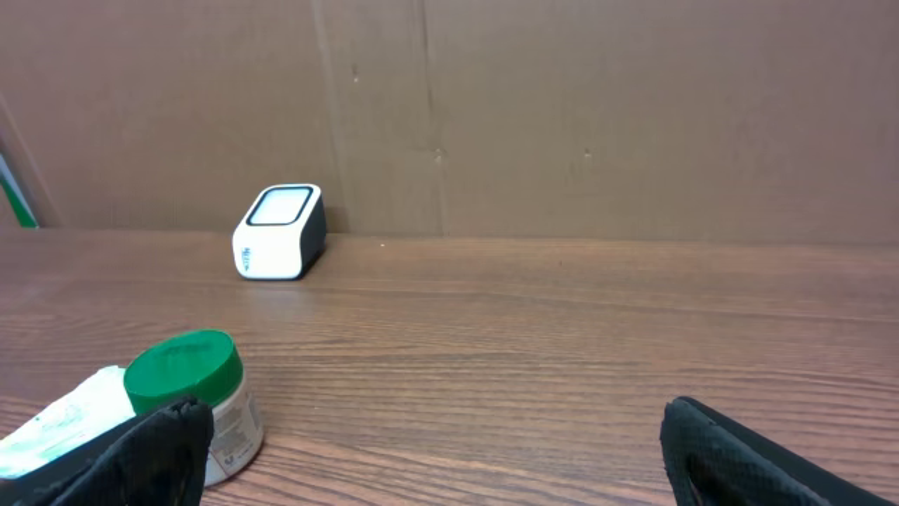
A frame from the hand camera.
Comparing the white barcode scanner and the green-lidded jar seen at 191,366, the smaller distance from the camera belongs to the green-lidded jar.
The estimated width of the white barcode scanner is 11.1 cm.
